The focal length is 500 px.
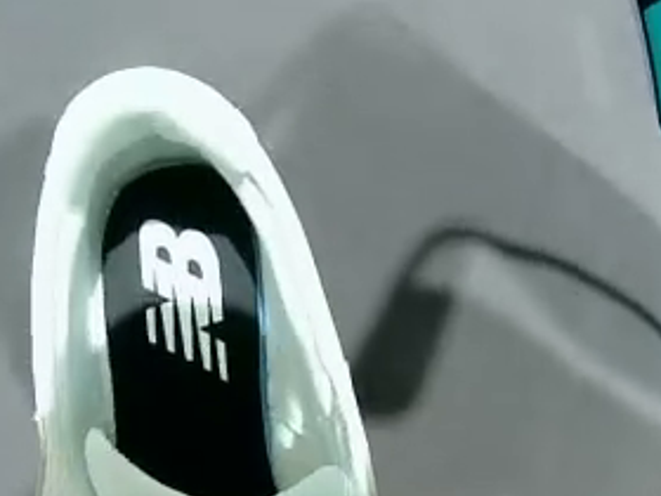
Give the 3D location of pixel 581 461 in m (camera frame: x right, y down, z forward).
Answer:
(0.159, 0.119, 0.258)

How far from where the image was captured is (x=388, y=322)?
9.26 inches

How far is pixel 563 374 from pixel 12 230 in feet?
0.972

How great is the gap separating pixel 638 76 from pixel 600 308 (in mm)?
200

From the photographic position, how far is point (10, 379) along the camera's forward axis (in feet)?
0.601

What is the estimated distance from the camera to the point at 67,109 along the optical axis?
0.211 meters

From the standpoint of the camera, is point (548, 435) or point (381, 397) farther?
point (548, 435)

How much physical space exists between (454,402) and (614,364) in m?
0.124

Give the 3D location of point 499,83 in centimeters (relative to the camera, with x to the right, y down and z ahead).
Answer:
(10.3, -10.1, 28.0)

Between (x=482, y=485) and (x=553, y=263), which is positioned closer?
(x=482, y=485)

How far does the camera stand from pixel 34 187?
0.201 m

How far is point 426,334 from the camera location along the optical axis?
240 millimetres

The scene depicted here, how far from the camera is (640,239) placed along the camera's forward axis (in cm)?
29.7

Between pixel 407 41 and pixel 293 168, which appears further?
pixel 407 41

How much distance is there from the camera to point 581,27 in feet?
1.043

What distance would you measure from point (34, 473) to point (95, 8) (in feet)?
0.774

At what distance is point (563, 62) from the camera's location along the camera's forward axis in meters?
0.302
